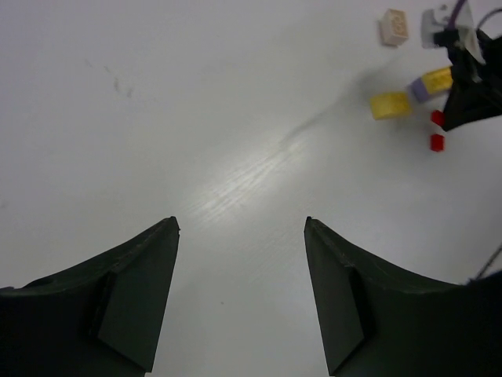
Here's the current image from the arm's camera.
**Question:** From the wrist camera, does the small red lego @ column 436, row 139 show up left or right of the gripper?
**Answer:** Right, no doubt.

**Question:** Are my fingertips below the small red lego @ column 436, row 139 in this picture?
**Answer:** Yes.

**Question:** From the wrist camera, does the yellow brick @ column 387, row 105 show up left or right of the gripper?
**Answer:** Right, no doubt.

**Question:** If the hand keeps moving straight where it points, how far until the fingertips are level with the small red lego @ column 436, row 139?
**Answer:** 10.6 in more.

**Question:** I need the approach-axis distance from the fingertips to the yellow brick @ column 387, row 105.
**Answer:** Approx. 11.3 in.

